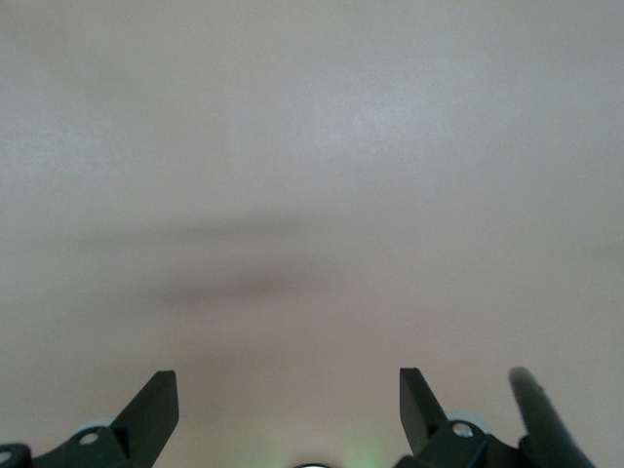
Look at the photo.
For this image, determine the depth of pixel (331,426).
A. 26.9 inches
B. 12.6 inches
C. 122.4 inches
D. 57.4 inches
A
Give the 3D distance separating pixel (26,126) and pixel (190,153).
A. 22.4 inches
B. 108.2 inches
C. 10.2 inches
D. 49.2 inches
C
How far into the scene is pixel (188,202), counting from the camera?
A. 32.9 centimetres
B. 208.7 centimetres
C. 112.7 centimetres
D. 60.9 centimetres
D
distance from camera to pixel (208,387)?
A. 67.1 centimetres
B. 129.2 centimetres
A
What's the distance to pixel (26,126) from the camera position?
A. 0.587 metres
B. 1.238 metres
A
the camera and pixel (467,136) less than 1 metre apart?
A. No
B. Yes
B
